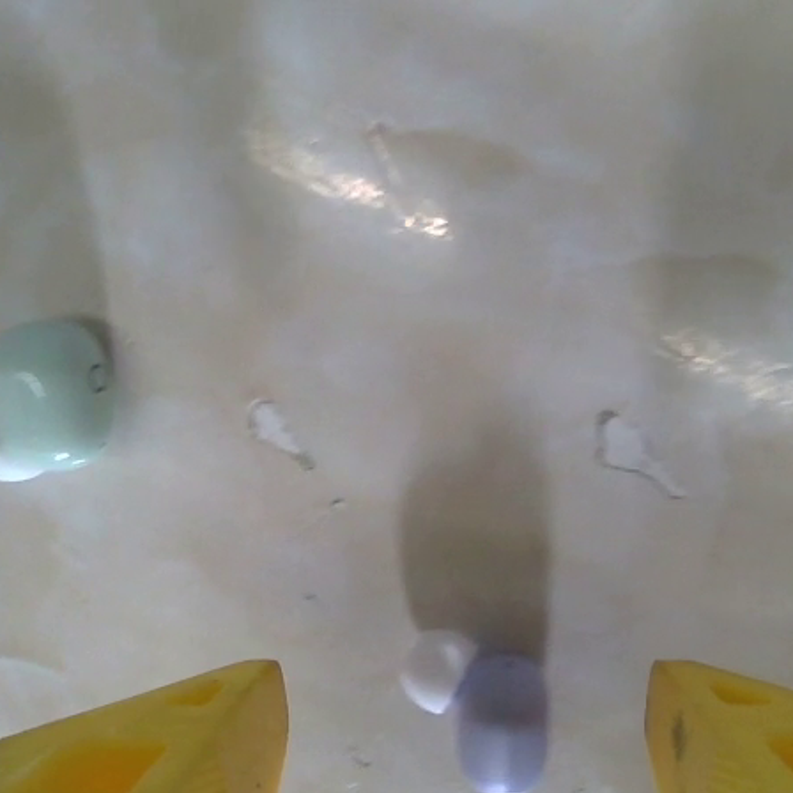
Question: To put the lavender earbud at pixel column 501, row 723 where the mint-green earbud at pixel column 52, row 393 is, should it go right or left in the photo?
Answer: left

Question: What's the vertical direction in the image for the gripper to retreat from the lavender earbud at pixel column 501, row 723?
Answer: up

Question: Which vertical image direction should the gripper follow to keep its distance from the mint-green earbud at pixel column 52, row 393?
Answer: down

